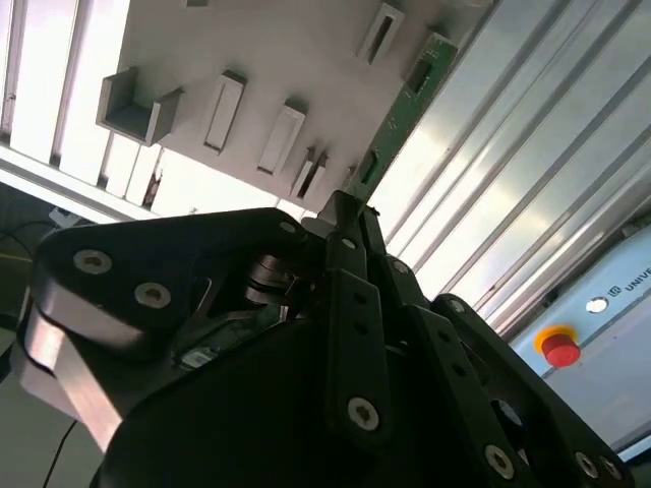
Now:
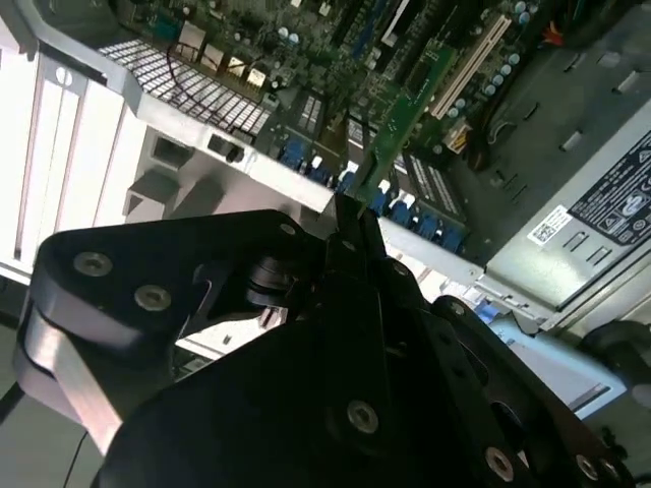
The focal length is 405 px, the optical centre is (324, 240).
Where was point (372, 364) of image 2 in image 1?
on the gripper
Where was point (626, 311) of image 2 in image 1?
out of view
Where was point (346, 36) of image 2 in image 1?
out of view
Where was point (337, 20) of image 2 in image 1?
out of view
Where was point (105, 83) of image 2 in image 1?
out of view
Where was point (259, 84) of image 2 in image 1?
out of view
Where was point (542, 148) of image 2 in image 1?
out of view
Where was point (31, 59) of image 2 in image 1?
out of view
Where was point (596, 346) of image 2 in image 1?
out of view
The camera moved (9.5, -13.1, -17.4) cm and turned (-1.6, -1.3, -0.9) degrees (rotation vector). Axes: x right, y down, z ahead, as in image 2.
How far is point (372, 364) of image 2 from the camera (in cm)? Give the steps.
In image 1: it moves with the camera, so can't triangulate
Depth by eye ≈ 7.7 cm
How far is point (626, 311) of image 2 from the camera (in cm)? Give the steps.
In image 1: out of view, so can't triangulate
Depth by eye ≈ 47.7 cm
